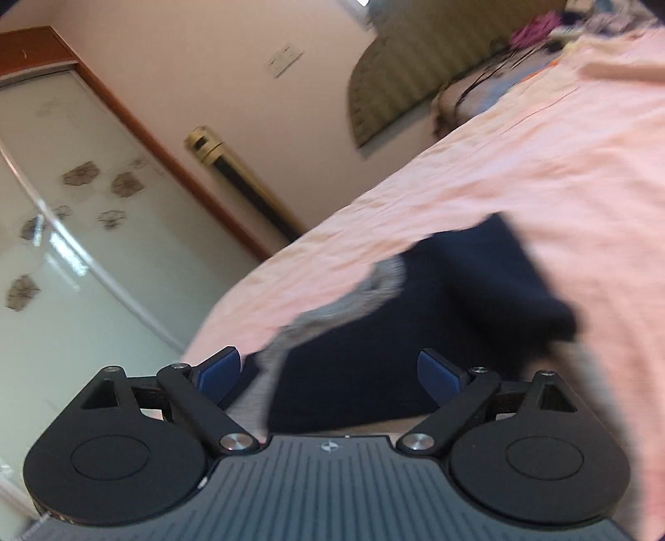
Give me the range from the camera to the surface at (116, 334). No need to be exact.

797 mm

How far into the scene is the surface at (450, 405), counting from the camera? No need to be exact.

71 mm

What distance is there between the surface at (571, 322) and the surface at (75, 325)? No need to be exact.

1061 mm

Can you see whether the surface at (571, 322) or the surface at (396, 88) is farther from the camera?

the surface at (396, 88)

